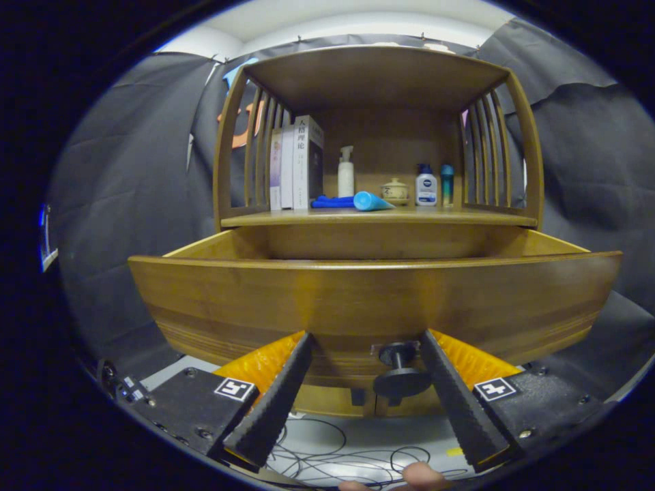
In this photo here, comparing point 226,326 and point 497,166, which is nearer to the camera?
point 226,326

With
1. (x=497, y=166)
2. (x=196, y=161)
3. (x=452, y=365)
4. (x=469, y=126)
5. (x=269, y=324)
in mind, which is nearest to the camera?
(x=452, y=365)

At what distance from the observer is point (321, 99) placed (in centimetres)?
48.6

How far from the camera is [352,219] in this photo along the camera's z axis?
11.35 inches

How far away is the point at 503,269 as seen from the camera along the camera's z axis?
0.348 feet

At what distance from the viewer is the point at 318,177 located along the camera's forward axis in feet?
1.898

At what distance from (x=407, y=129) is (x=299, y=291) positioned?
636mm

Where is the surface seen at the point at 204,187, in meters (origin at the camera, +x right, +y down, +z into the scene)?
(-0.641, -0.331, 0.944)

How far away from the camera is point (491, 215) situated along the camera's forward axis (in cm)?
27.7

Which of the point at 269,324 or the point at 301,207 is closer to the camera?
the point at 269,324

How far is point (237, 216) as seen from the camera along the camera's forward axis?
37.4 centimetres

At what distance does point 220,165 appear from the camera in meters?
0.310

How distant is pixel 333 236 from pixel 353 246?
0.043 metres

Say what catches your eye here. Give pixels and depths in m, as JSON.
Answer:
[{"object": "drawer", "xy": [374, 300], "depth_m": 0.127}]

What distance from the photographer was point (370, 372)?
14.8cm

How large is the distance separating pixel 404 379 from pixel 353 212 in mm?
264

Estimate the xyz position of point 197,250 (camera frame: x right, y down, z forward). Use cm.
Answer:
(-16.9, 0.6, 24.4)

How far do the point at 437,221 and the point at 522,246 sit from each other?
0.170m
